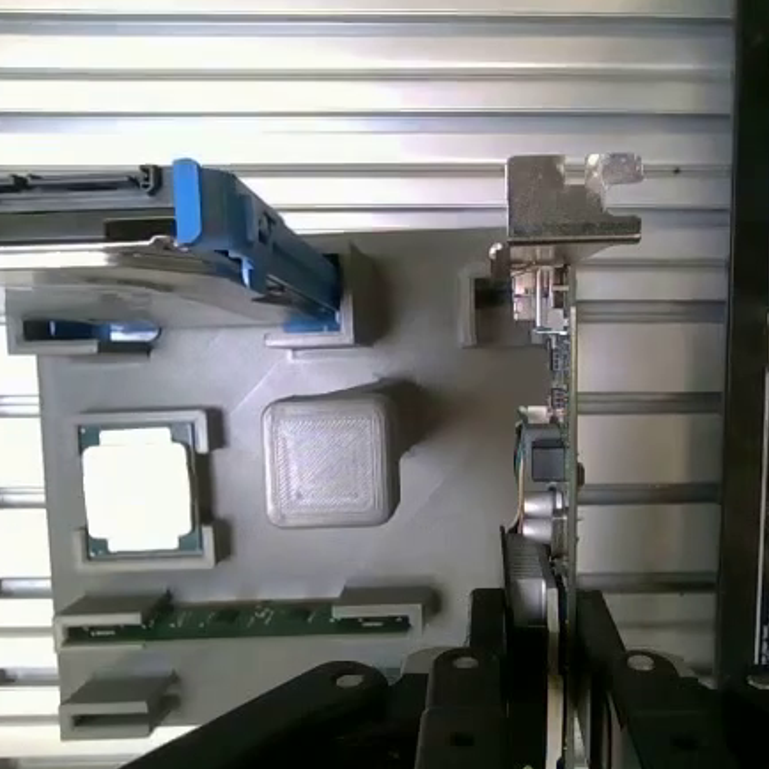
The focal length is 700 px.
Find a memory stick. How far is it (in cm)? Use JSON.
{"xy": [238, 619], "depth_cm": 28.4}
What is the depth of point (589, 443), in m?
0.30
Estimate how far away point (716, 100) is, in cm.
29.3
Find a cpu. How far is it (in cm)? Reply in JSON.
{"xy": [140, 488], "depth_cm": 27.8}
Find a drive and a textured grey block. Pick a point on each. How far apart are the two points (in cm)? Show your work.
Drive: pixel (77, 248), depth: about 13.7 cm
Textured grey block: pixel (332, 459), depth: about 15.3 cm
Gap across the image: about 6.4 cm
Depth gap = 15.3 - 13.7 = 1.6 cm
Straight-line distance = sqrt(gap across the image^2 + depth gap^2) = sqrt(6.4^2 + 1.6^2) = 6.6 cm
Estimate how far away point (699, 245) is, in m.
0.30
